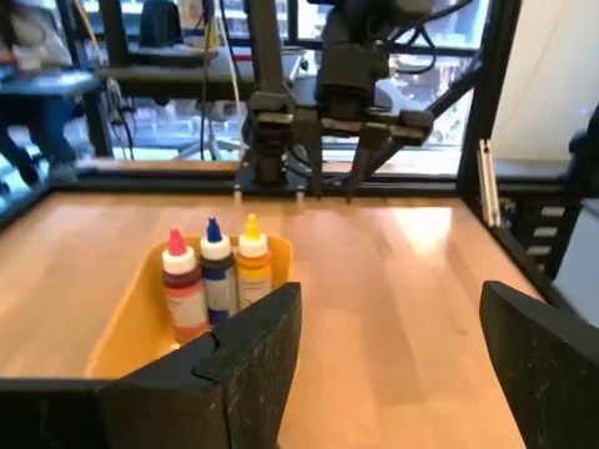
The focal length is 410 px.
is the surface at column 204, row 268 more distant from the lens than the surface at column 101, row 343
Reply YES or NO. YES
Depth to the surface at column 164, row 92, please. 99.2 cm
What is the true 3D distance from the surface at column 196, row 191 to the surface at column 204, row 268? 35.3 cm
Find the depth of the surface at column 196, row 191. 72.4 cm
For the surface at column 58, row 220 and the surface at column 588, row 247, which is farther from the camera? the surface at column 588, row 247
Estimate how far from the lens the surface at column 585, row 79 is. 283.0 cm
